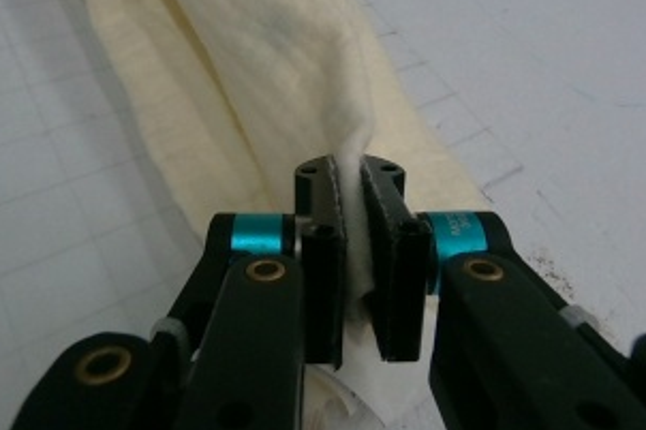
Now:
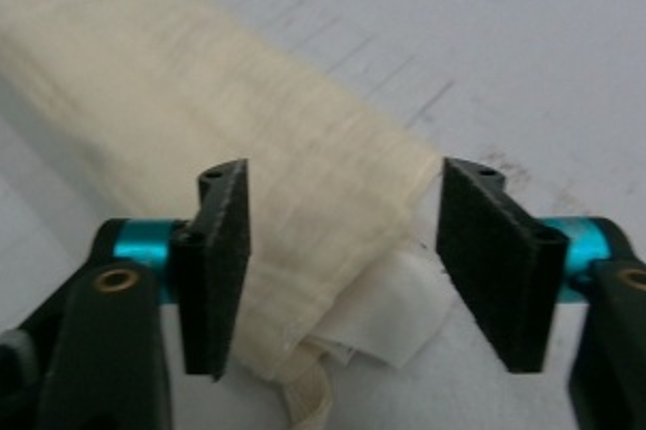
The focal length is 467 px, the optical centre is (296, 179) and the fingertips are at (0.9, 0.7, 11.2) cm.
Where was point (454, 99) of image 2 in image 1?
[519, 186]
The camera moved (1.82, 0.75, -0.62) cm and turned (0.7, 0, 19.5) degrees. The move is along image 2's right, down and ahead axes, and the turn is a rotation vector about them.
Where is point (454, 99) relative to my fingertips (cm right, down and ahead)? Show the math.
In image 1: (519, 186)
Lens distortion: small
Without the rotation = (519, 186) rotated by (-0.7, 0, -19.5) degrees = (509, 117)
Disparity in x = 509 - 454 = 55 px
Pixels from centre = 509 - 296 = 213 px
Depth = (focal length * move right - pixels from centre * move ahead) / disparity = (467 * 1.82 - 213 * (-0.62)) / 55 = (849.94 - (-132.06)) / 55 = 982 / 55 = 17.9 cm
Right of the camera = (x - centre x) * depth / focal length = (454 - 296) * 17.9 / 467 = 6.1 cm
Down from the camera = (y - centre y) * depth / focal length = (99 - 179) * 17.9 / 467 = -3.1 cm
From the fingertips = (right, down, depth) - fingertips = (6.1, -3.1, 17.9) - (0.9, 0.7, 11.2) = (5.2, -3.8, 6.7) cm
Is that point where the fingertips would close? no
